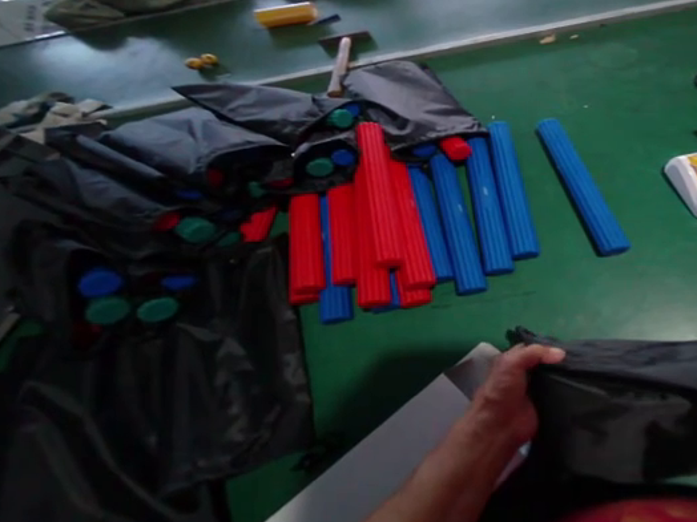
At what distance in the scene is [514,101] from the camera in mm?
649

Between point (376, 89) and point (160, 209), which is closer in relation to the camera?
point (160, 209)

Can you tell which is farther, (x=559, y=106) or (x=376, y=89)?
(x=376, y=89)

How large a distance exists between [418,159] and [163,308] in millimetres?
404

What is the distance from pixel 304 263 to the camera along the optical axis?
60.2cm

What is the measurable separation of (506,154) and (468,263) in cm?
23.6

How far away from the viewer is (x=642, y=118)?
0.52 meters

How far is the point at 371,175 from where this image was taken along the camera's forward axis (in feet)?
1.92

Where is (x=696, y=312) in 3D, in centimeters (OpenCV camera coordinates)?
(39.3, 9.5, 40.8)

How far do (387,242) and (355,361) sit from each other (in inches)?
7.96

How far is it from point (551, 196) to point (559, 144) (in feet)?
0.38

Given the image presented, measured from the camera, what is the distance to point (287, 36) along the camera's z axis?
1084 millimetres

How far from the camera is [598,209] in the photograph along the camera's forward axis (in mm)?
477

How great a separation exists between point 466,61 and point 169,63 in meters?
0.83

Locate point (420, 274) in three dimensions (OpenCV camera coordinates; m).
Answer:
(0.086, 0.024, 0.528)

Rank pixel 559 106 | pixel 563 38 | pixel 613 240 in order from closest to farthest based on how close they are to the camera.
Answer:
pixel 613 240
pixel 559 106
pixel 563 38

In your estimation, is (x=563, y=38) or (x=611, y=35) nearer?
(x=611, y=35)

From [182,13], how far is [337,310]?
5.207 ft

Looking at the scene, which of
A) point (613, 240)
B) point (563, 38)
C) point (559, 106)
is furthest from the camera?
point (563, 38)

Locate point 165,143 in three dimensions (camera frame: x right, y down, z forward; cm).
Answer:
(-26.3, -23.6, 69.9)

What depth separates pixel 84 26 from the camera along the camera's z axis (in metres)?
1.51

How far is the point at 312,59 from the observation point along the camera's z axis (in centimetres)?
99.9

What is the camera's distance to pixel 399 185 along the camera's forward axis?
0.59m
